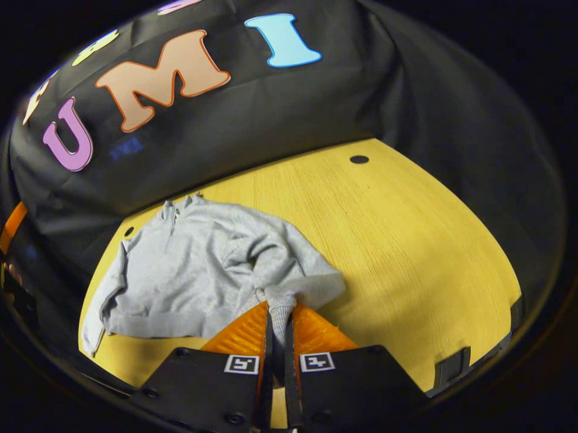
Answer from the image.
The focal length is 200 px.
The camera's distance to the yellow wooden table at column 401, row 240 comes out to 11.7 in.
In camera coordinates, the grey zip-neck sweatshirt at column 185, row 270 has a depth of 13.4 in.
From the viewpoint of this photo, pixel column 399, row 213 is 13.5 in away.
Along the optical axis, pixel column 155, row 173 is offset behind pixel column 132, row 141 by 4.6 in.
The camera depth at pixel column 379, row 216 is 13.8 in.
The z-distance from the camera to pixel column 192, row 254 is 14.7 in.
The range from the camera to pixel column 295, row 103 is 18.7 in.
